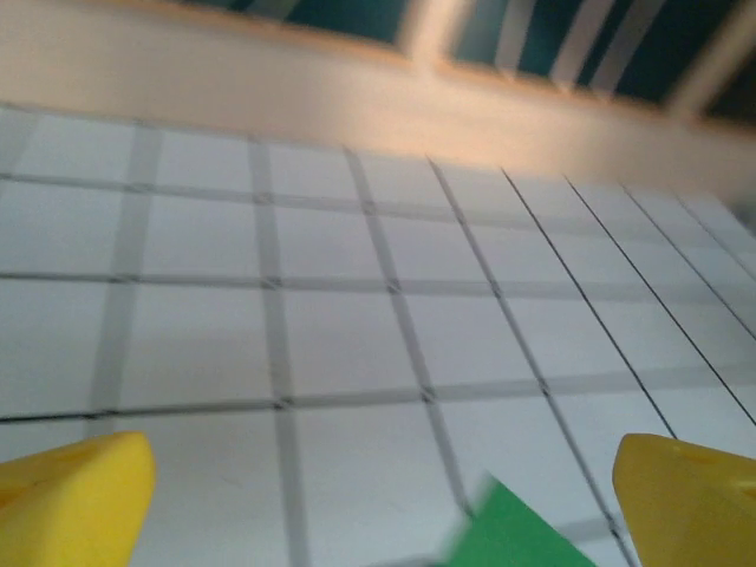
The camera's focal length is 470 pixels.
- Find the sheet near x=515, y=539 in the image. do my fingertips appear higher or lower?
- Higher.
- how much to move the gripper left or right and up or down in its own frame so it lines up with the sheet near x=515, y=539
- 8 centimeters right, 18 centimeters down.
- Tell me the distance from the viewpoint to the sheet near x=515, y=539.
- 27 centimeters.
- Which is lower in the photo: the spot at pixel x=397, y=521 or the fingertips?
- The spot at pixel x=397, y=521.
